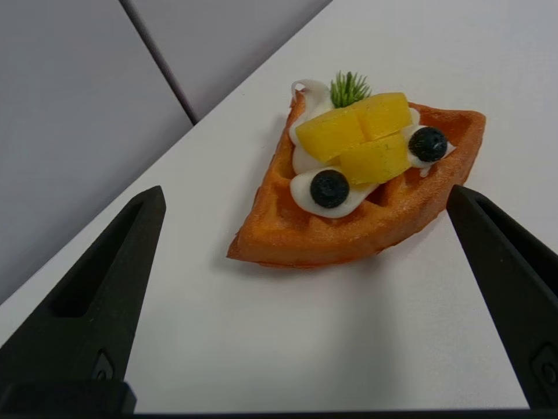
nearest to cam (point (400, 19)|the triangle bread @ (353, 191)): triangle bread @ (353, 191)
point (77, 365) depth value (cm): 6.3
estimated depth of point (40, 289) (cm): 18.9
